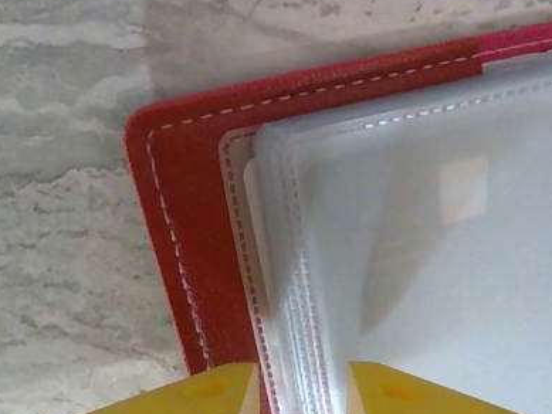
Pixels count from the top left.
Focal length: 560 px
Input: How far must the arm move sideways so the gripper is aligned with the red card holder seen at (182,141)?
Output: left 0.018 meters
Input: the depth at the red card holder?
Output: about 0.083 meters
